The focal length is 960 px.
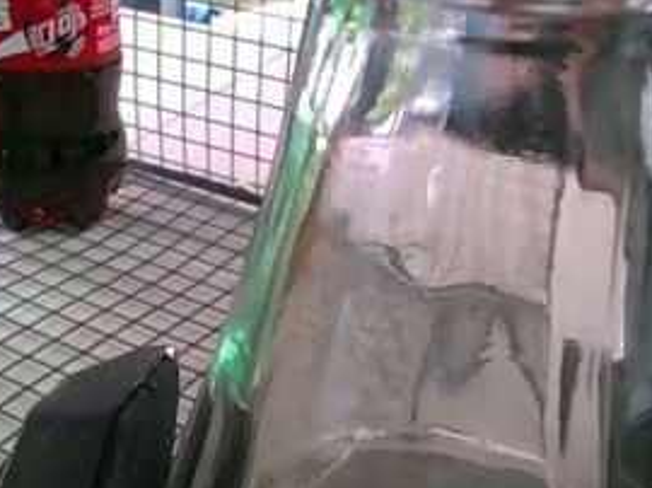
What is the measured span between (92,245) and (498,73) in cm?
32.0

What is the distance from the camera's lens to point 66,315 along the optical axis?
0.325 metres

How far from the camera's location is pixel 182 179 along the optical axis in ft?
1.424

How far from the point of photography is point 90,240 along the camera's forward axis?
0.378 m

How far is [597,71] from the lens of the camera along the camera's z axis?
0.232 ft

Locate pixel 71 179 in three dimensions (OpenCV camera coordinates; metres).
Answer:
(-0.098, -0.025, 0.371)

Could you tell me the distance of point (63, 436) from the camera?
0.248 feet

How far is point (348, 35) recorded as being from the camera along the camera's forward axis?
7.5 centimetres

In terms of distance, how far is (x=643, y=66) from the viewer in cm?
7.1

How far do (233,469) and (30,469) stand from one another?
0.051ft

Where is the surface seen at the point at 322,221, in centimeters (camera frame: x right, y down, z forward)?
(0.0, -0.2, 7.7)

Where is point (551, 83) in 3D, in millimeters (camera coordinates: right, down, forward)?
(17, -12, 71)

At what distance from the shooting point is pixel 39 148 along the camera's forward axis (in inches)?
14.12

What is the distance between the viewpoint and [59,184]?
1.211 feet
